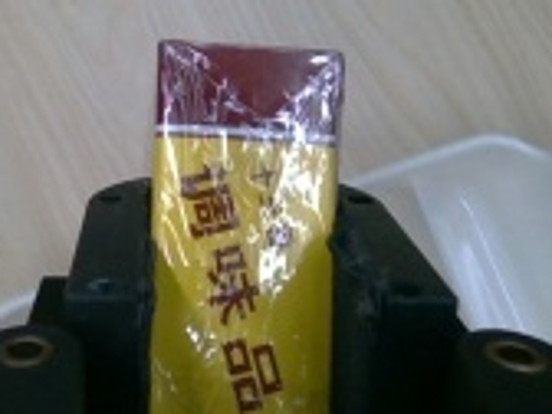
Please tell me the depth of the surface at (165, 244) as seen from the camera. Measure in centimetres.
Roughly 8.9 centimetres
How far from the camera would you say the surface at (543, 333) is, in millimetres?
Roughly 321 millimetres
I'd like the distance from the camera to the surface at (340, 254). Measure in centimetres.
Roughly 8.9 centimetres
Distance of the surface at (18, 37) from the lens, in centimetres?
Roughly 29.6 centimetres
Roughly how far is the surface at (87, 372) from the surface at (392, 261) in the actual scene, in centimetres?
Roughly 3.6 centimetres
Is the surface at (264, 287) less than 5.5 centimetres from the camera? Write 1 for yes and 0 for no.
0
